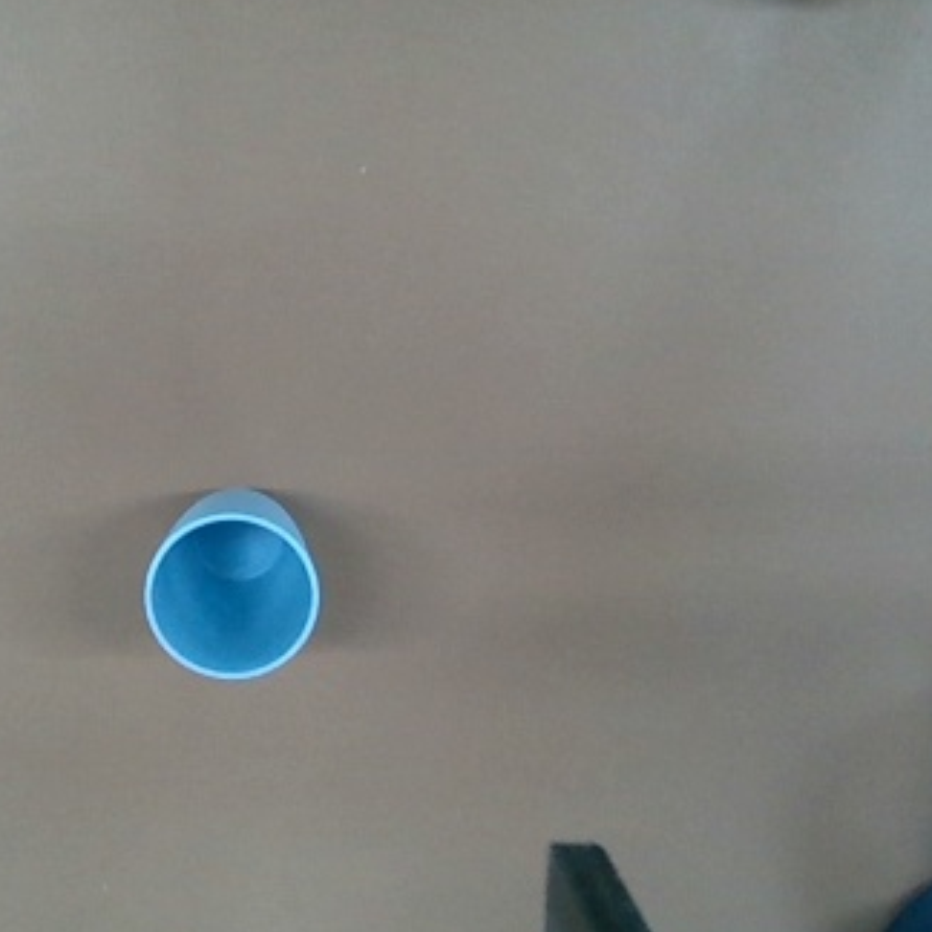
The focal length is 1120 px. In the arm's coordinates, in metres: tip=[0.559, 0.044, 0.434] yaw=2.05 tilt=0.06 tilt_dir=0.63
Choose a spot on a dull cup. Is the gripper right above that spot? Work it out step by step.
Dull cup: pixel (234, 585)
Where the gripper would land: (266, 433)
Gap right in the image: about -0.020 m
Gap up in the image: about -0.082 m
Image right, in the arm's axes = (cos(yaw), sin(yaw)) = (cos(2.05), sin(2.05)) = (-0.461, 0.887)
Image up, in the arm's axes = (-sin(yaw), cos(yaw)) = (-0.887, -0.461)
Move = gap right * image right + gap up * image up = -0.020 * (-0.461, 0.887) + (-0.082) * (-0.887, -0.461) = (0.082, 0.020) m
New position = tip + move = (0.559, 0.044) + (0.082, 0.020) = (0.641, 0.064) m
Length of the move = sqrt(0.082^2 + 0.020^2) = 0.084 m
Lined up (within 0.02 m)? 0.084 >= 0.02, so no
